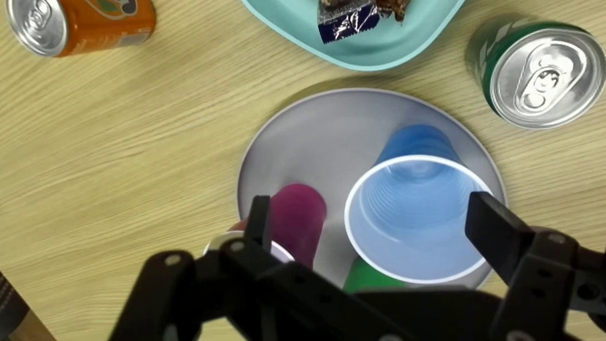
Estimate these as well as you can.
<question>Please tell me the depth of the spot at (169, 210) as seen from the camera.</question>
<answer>44.4 centimetres</answer>
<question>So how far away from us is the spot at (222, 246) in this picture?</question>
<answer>11.5 centimetres</answer>
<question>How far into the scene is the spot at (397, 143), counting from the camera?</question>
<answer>28.1 centimetres</answer>
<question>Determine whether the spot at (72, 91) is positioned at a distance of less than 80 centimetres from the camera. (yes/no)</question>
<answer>Yes</answer>
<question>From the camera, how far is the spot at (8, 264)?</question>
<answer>58.8 centimetres</answer>
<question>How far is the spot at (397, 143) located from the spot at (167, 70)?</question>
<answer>24.3 centimetres</answer>
